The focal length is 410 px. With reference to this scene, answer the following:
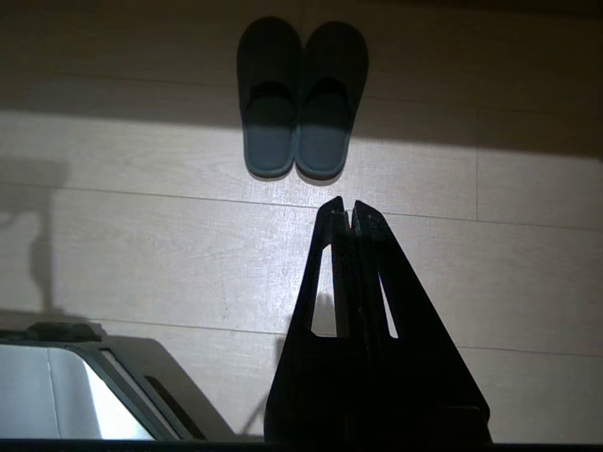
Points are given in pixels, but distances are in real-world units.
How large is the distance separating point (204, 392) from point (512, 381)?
0.46 metres

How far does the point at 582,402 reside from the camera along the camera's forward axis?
0.58 meters

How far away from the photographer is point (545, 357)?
0.59m

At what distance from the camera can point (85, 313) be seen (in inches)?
24.04

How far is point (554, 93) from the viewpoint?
2.203 ft

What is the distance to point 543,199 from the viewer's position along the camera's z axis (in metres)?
0.64

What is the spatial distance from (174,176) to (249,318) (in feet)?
0.83

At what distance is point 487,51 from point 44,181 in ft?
2.52

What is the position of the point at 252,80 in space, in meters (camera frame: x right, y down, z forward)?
(-0.076, -0.223, 0.621)

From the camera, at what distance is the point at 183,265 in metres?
0.62

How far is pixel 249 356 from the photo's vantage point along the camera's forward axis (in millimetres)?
598

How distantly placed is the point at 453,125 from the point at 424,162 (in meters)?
0.08

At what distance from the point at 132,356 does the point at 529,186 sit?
0.67 meters

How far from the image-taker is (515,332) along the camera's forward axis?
60.0 cm

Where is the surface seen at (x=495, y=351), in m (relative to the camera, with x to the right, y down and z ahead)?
(0.293, 0.189, 0.595)

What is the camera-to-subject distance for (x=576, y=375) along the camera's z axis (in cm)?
58.7

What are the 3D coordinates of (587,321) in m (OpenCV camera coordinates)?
(0.443, 0.148, 0.602)

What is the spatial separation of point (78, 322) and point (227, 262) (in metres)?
0.23
